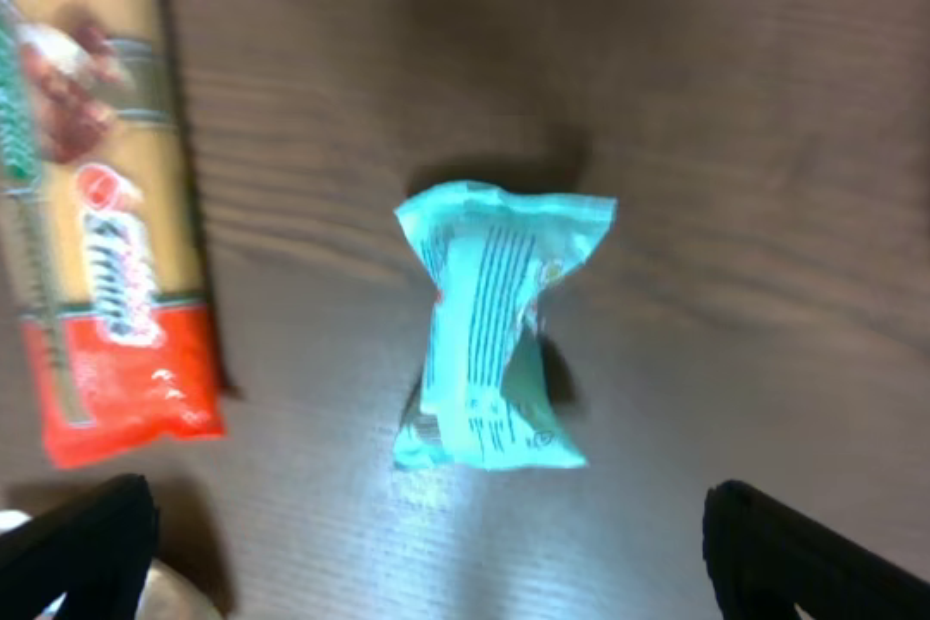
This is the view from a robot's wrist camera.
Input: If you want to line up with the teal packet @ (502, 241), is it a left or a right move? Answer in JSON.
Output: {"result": "right"}
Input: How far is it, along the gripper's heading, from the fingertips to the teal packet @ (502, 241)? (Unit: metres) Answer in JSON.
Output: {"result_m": 0.125}
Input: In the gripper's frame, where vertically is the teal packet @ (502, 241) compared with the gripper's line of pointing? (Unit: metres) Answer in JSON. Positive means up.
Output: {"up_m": 0.004}
